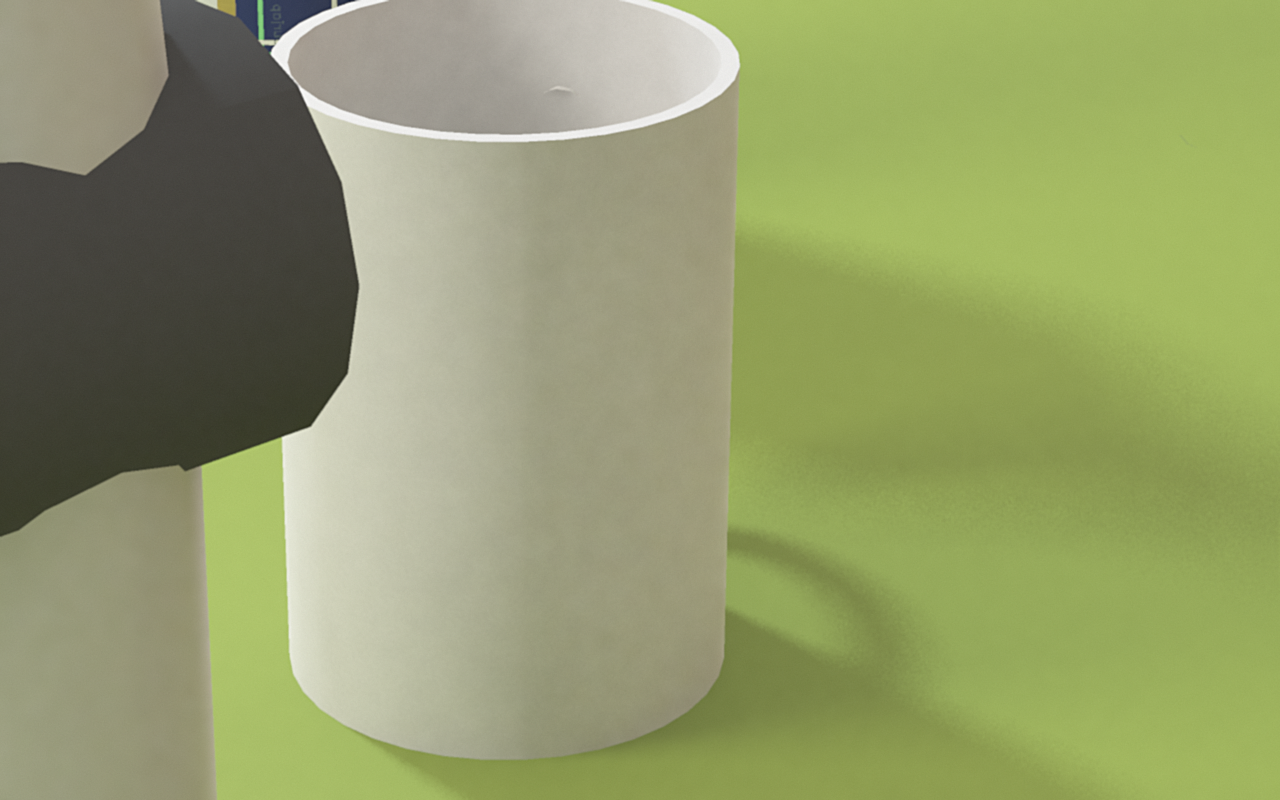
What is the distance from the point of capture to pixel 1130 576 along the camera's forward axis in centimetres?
65.2

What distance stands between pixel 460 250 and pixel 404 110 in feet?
0.233

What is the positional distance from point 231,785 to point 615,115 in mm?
137

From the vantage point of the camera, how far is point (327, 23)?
1.944 feet

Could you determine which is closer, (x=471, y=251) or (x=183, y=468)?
(x=183, y=468)

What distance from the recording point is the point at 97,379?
40.9cm

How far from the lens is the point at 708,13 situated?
948 mm

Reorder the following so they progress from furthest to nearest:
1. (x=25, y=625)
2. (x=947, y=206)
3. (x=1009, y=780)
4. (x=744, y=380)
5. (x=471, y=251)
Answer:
(x=947, y=206)
(x=744, y=380)
(x=1009, y=780)
(x=471, y=251)
(x=25, y=625)

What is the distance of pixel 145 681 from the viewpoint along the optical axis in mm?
439

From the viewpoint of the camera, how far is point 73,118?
0.406m

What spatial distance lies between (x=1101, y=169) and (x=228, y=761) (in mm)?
338

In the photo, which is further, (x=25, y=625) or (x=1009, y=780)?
(x=1009, y=780)

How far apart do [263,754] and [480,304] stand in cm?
9.3

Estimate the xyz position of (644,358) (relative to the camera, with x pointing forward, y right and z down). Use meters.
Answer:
(0.565, 0.001, -0.007)

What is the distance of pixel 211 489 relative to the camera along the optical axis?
680 millimetres

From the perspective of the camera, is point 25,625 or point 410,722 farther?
point 410,722

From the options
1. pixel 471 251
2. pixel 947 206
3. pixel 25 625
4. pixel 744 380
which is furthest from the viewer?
pixel 947 206

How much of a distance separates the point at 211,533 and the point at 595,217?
5.80 inches

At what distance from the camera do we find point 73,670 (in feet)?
1.418

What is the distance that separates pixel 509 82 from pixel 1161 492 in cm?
16.3

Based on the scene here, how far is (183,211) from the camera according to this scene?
41.5 centimetres

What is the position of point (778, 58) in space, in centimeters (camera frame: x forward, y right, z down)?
(91.5, 3.7, -9.1)

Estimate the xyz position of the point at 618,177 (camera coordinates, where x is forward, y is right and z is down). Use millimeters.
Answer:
(548, -3, -36)
